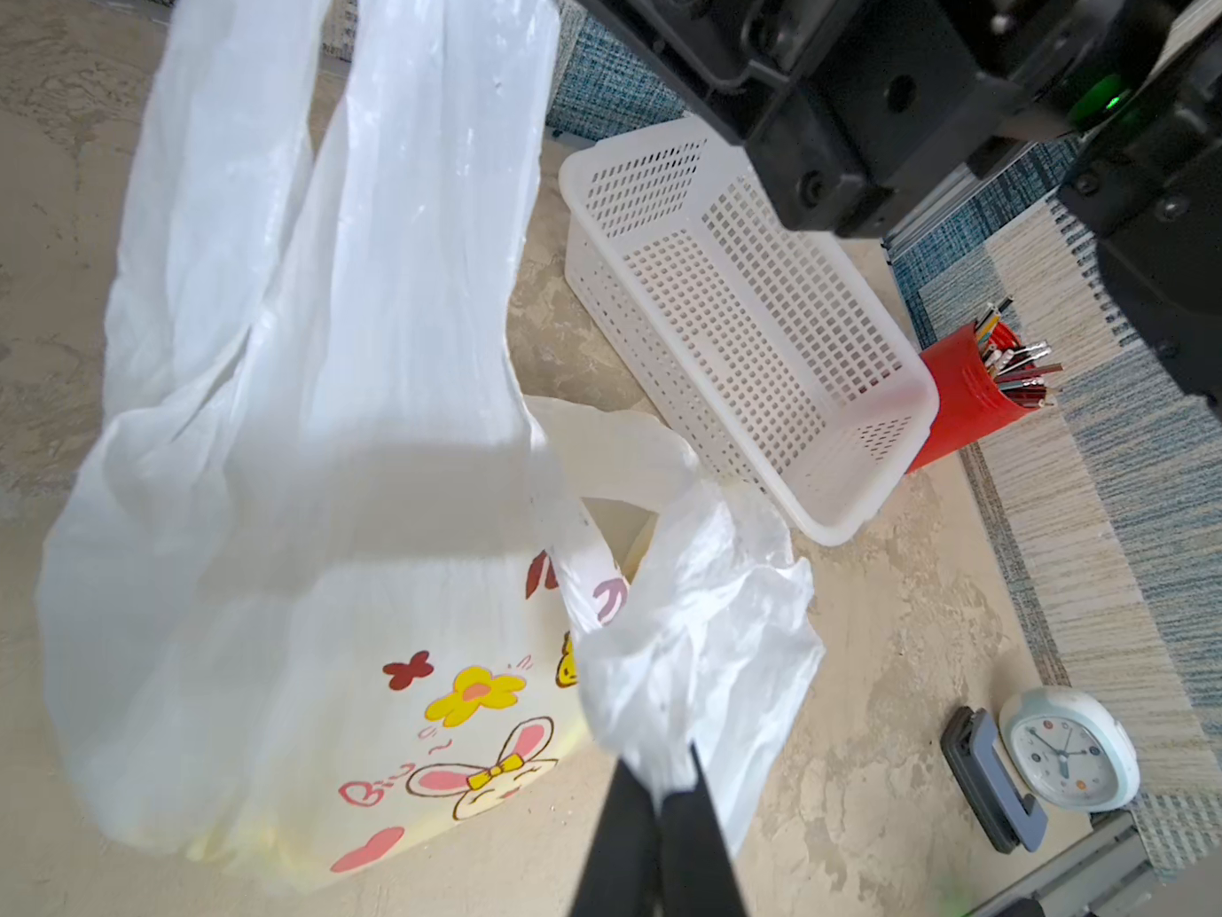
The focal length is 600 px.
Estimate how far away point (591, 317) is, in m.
0.546
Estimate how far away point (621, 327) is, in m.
0.507
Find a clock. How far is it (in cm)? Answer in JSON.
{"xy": [1069, 744], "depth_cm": 56.5}
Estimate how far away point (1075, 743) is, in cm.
56.2
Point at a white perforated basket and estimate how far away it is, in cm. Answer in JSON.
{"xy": [738, 312], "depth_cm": 65.4}
